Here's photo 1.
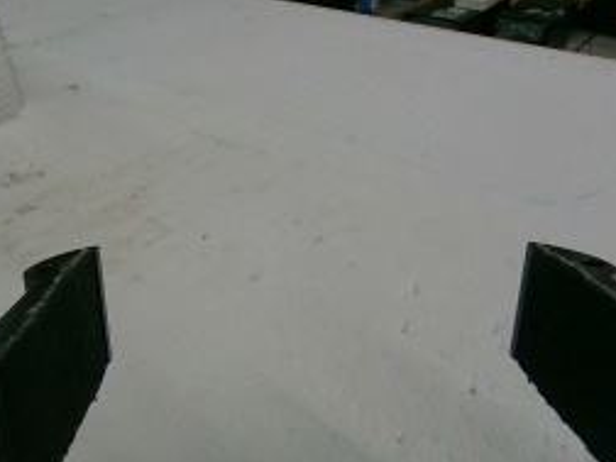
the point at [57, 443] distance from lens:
7.2cm
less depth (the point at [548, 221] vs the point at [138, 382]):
the point at [138, 382]
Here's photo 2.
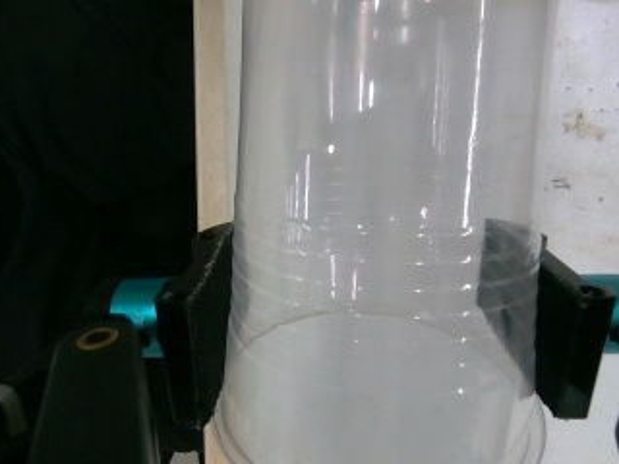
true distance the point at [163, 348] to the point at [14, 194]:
30.7cm
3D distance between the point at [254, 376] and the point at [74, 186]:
29.3cm
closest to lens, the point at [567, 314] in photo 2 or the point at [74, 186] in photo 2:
the point at [567, 314] in photo 2
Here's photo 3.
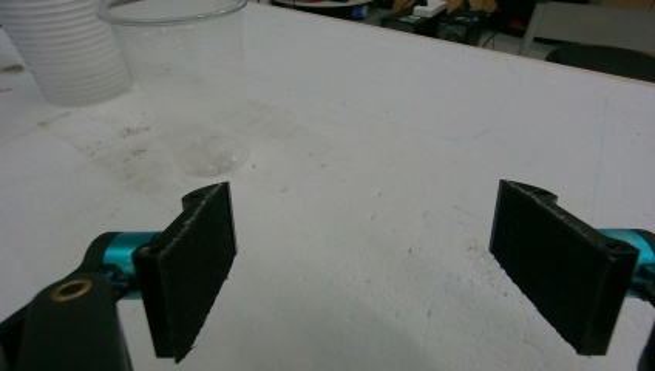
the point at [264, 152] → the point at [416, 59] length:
22.0cm
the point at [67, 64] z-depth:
25.8cm
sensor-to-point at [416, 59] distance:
35.8cm
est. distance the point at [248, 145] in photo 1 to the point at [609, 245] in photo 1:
16.2cm
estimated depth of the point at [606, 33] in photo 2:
20.5cm
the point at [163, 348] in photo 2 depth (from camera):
7.7cm
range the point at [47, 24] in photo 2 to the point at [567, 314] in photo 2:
38.7cm
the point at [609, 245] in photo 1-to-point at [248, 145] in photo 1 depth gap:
6.0cm
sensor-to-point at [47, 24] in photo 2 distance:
32.0cm
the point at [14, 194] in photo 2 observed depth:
31.2cm
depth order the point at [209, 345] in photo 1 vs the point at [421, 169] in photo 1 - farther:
the point at [421, 169] in photo 1
